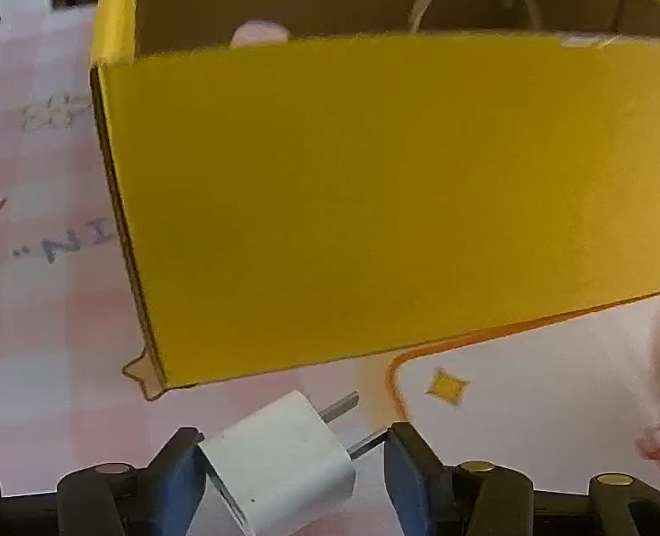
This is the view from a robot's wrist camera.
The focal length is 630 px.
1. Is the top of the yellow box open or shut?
It's open
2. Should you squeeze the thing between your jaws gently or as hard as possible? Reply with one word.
Gently
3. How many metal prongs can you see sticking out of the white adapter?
There are two metal prongs.
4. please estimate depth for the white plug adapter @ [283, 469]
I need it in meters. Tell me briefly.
Around 0.130 m.
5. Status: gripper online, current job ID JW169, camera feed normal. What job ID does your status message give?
Job ID JW169
